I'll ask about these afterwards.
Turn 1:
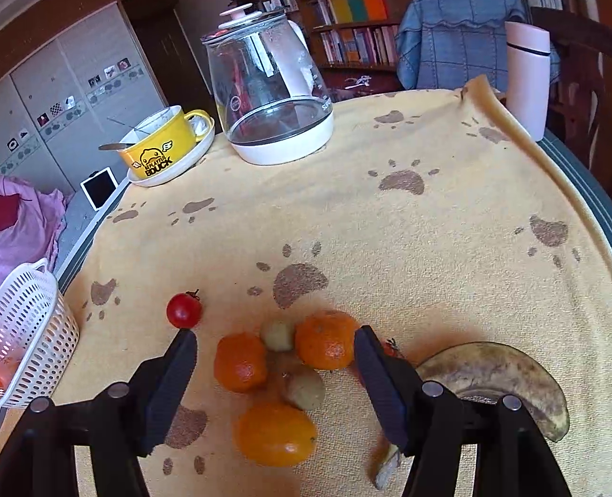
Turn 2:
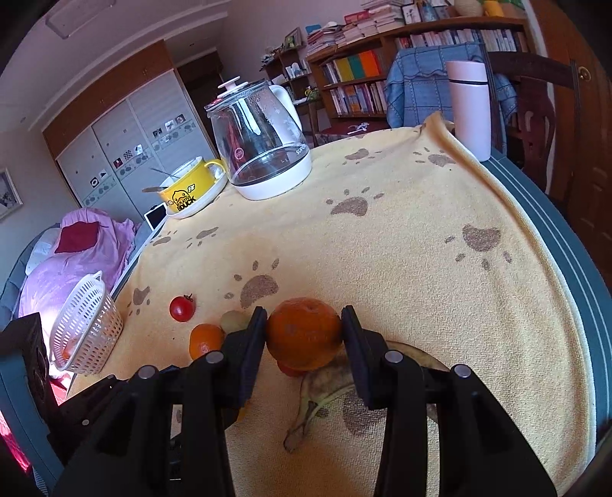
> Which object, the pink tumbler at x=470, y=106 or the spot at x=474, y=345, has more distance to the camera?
I think the pink tumbler at x=470, y=106.
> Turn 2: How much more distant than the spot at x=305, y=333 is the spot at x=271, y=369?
About 6.5 centimetres further away.
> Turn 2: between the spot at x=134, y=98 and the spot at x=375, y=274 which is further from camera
The farther one is the spot at x=134, y=98.
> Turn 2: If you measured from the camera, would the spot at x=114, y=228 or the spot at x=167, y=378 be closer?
The nearer one is the spot at x=167, y=378.
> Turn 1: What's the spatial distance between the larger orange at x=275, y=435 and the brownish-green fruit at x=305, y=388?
Around 3.2 centimetres.
